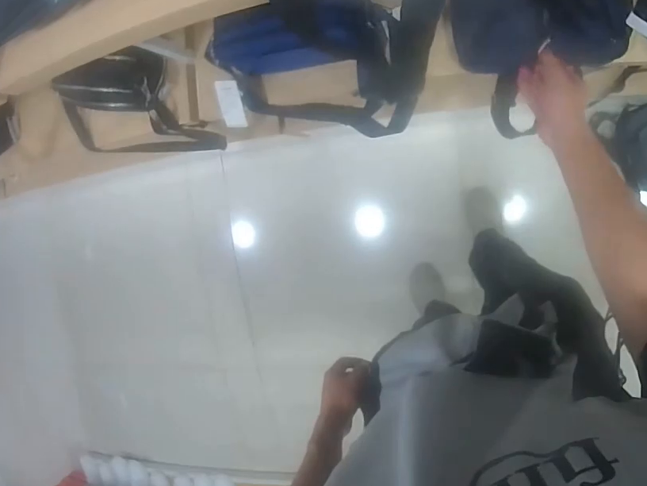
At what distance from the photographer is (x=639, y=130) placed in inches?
44.98

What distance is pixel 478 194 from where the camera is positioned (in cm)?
141.1

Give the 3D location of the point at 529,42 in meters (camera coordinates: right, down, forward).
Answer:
(0.277, -0.281, 0.591)

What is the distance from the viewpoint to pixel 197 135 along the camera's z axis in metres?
0.996

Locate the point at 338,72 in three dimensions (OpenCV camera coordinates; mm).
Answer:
(21, -316, 873)

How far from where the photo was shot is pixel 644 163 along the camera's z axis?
3.781ft

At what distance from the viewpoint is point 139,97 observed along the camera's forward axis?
77.8 cm

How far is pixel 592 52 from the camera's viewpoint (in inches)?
22.16

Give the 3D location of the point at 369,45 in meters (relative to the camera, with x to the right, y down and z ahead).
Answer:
(0.060, -0.291, 0.680)

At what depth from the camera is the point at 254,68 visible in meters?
0.739

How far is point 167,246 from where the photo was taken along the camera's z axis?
68.16 inches

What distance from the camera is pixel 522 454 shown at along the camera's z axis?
26.0 cm
